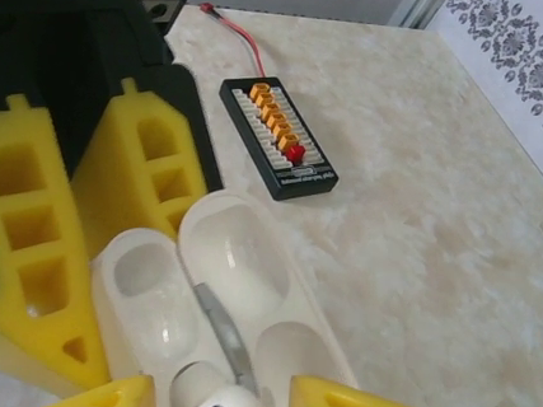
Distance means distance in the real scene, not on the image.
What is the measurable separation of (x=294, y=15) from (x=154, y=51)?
0.66m

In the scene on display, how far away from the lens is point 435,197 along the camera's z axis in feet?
1.80

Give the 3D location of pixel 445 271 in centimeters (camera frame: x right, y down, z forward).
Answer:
(16.2, 6.4, 48.6)

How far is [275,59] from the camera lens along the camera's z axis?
597mm

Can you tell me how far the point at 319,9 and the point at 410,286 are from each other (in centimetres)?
46.1

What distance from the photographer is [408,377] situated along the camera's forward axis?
402mm

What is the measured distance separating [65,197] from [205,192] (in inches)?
1.42

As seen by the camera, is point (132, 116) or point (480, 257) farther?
point (480, 257)

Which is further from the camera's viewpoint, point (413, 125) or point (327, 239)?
point (413, 125)

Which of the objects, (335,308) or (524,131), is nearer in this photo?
(335,308)

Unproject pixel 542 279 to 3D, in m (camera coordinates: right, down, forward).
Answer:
(0.272, 0.077, 0.529)

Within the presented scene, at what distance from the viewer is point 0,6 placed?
9.7cm

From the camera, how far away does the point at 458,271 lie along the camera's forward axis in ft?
1.61

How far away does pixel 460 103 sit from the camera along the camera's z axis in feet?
2.24

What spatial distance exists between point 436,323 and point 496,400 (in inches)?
2.87

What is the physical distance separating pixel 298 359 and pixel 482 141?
605 mm

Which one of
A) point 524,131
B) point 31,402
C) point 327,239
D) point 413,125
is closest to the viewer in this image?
point 31,402

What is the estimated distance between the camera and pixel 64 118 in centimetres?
12.7

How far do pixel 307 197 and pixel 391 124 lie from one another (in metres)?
0.18

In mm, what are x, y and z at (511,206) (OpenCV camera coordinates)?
(267, 4, 586)

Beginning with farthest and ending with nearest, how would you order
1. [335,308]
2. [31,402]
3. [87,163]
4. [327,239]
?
[327,239]
[335,308]
[31,402]
[87,163]

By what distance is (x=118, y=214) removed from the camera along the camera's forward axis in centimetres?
12.0

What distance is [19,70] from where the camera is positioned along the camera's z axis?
98 mm
